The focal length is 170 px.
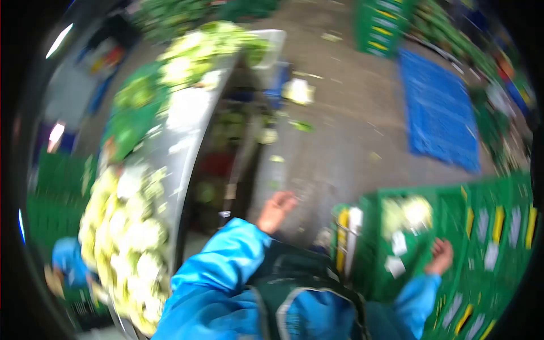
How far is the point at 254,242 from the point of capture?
1.153 ft

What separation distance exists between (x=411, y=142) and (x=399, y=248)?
3.010 ft

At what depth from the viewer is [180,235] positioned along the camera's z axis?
57.2 centimetres

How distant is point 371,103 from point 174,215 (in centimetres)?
148.3

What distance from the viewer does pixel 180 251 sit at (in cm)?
56.2

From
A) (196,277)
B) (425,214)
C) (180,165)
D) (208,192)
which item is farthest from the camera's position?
(208,192)

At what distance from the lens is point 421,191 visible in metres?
1.048

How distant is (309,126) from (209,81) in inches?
34.58

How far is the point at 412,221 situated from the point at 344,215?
27.8 centimetres

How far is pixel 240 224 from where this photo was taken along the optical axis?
37.6cm

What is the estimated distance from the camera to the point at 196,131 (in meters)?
0.591

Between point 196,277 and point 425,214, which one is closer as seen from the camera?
point 196,277

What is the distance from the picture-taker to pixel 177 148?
622 mm

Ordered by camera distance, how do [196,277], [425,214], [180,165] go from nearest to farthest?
1. [196,277]
2. [425,214]
3. [180,165]

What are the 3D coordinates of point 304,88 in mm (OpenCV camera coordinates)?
(202, -713, 1411)

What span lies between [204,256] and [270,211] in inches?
7.43

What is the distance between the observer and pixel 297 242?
114.6 centimetres

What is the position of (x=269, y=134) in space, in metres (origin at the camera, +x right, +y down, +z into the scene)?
(-0.092, -0.276, 1.382)

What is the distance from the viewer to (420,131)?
101.7 cm

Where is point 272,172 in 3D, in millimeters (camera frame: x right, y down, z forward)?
(-70, 30, 1372)

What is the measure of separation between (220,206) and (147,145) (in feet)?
1.742
